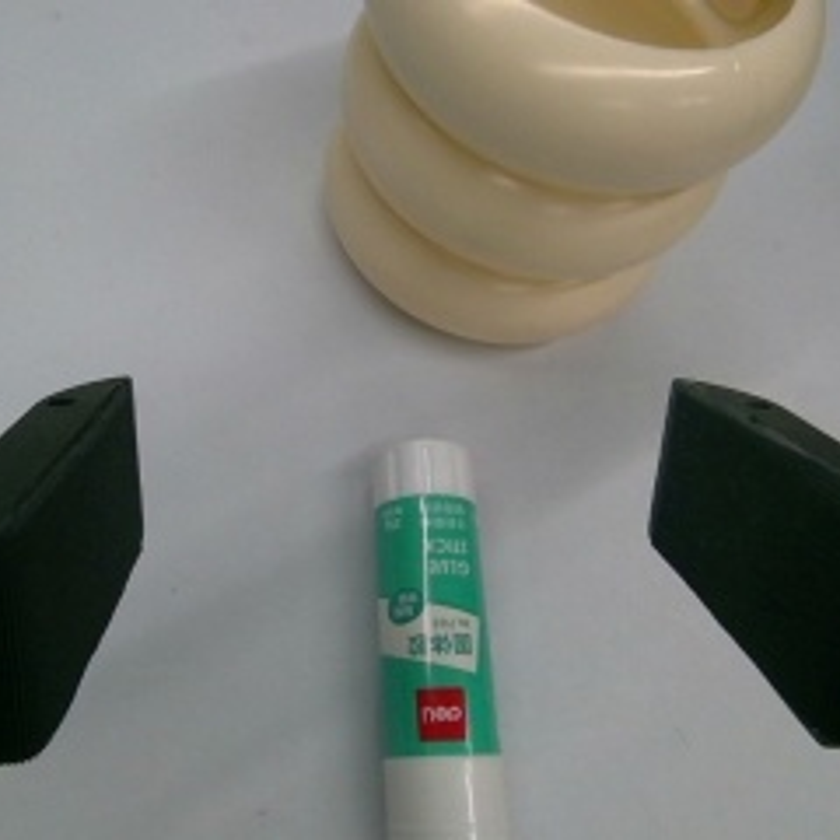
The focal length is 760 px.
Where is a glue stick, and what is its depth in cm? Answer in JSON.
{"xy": [439, 726], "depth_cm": 16.0}
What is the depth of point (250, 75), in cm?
25.7
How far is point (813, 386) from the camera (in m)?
0.240
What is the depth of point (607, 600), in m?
0.201
